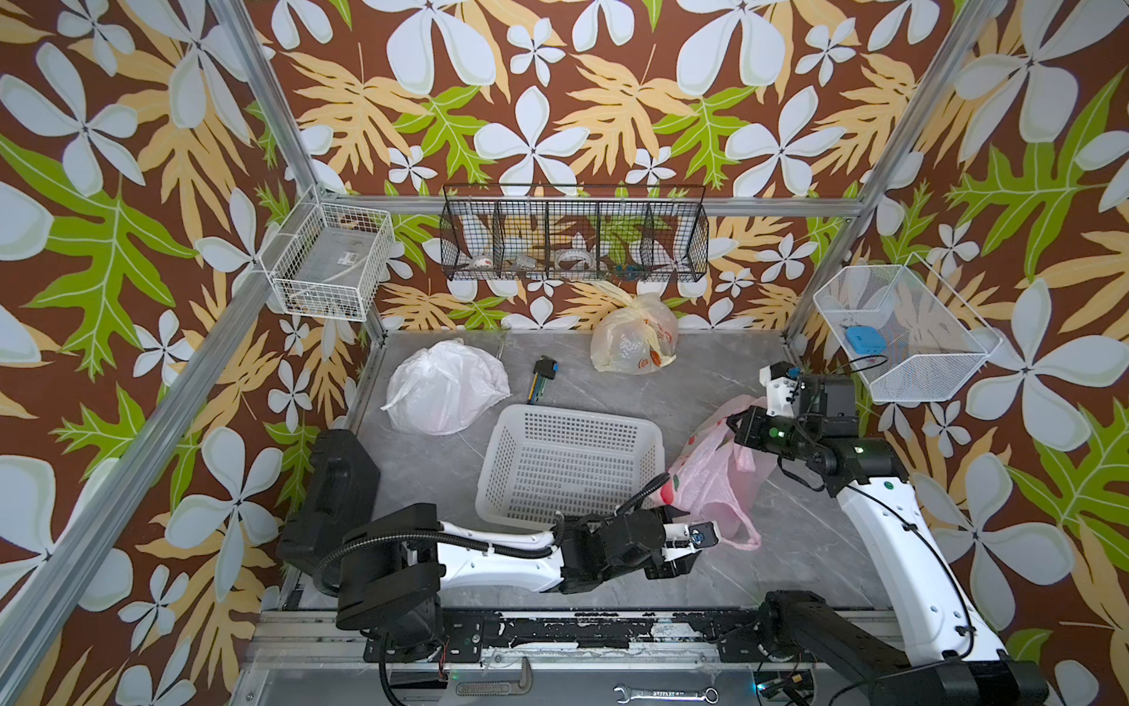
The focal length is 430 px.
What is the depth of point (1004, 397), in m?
0.64
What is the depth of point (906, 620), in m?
0.43
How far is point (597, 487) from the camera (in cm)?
93.2
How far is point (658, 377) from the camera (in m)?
1.13
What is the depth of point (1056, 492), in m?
0.58
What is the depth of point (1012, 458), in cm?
63.6
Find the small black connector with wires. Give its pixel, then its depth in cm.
(544, 370), 112.4 cm
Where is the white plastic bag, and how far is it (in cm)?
(467, 383), 96.6 cm
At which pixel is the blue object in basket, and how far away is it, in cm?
(865, 339), 84.7 cm
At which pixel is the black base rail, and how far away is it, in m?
(737, 633), 0.748 m
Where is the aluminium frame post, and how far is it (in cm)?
(838, 259), 104.8 cm
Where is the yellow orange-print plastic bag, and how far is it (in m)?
(638, 337), 1.068 m
